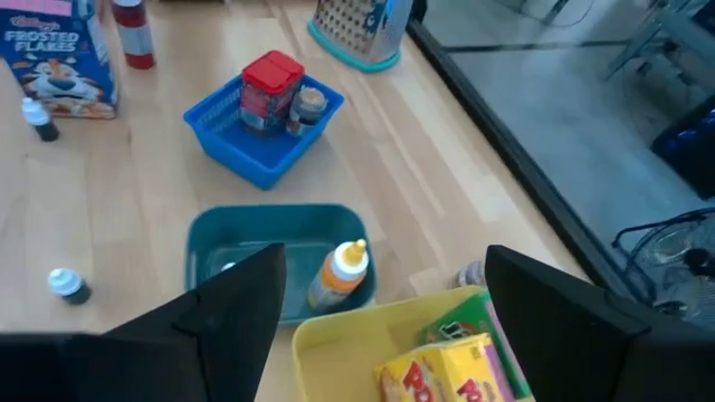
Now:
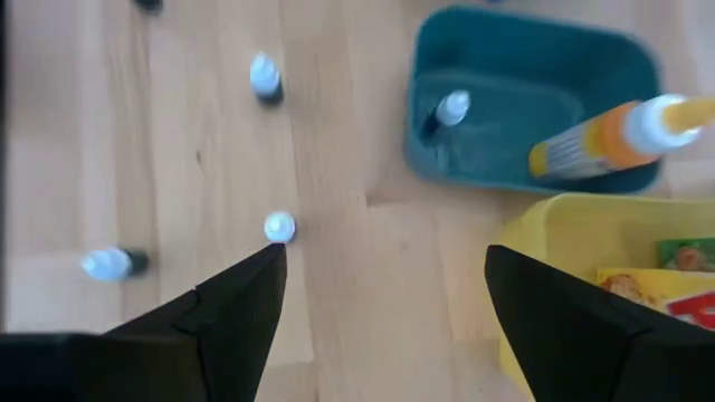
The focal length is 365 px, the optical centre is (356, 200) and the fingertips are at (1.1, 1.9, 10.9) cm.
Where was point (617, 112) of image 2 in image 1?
[329, 256]
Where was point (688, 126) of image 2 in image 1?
[359, 259]
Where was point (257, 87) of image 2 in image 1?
[57, 291]
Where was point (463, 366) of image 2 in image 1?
out of view
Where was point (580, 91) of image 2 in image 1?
[330, 239]
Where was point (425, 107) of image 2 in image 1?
[213, 273]
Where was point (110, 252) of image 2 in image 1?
out of view
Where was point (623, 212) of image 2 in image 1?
[373, 319]
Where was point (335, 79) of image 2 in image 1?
[139, 267]
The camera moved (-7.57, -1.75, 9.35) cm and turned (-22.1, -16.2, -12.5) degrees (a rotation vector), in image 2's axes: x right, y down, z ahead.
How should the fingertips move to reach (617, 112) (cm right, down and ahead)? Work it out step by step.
Same point in image 1: (329, 256)
Lens distortion: small
Corrected for the turn = (329, 256) rotated by (22.1, 16.2, 12.5) degrees = (438, 117)
Parallax in x = 438 - 617 = -179 px
Pixels from centre = 438 - 356 = 82 px
Depth = (focal length × move right - pixels from centre × move ahead) / parallax = (365 × (-7.57) - 82 × 9.35) / (-179) = (-2763.05 - 766.7) / (-179) = -3529.75 / (-179) = 19.7 cm
Right of the camera ≈ 14.3 cm
Down from the camera ≈ -4.8 cm
Offset = (right, down, depth) - fingertips = (14.3, -4.8, 19.7) - (1.1, 1.9, 10.9) = (13.2, -6.7, 8.8) cm
Would the fingertips close on that exact spot? no
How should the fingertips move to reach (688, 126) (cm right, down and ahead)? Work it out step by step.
Same point in image 1: (359, 259)
Lens distortion: small
Corrected for the turn = (359, 259) rotated by (22.1, 16.2, 12.5) degrees = (469, 127)
Parallax in x = 469 - 688 = -219 px
Pixels from centre = 469 - 356 = 113 px
Depth = (focal length × move right - pixels from centre × move ahead) / parallax = (365 × (-7.57) - 113 × 9.35) / (-219) = (-2763.05 - 1056.55) / (-219) = -3819.6 / (-219) = 17.4 cm
Right of the camera ≈ 16.0 cm
Down from the camera ≈ -3.5 cm
Offset = (right, down, depth) - fingertips = (16.0, -3.5, 17.4) - (1.1, 1.9, 10.9) = (14.9, -5.4, 6.5) cm
Would the fingertips close on that exact spot? no
